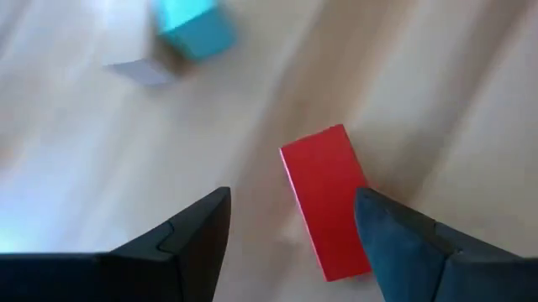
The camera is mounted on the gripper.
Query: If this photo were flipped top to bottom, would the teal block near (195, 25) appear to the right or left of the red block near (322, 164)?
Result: left
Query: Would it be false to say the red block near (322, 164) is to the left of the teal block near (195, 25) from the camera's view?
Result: yes
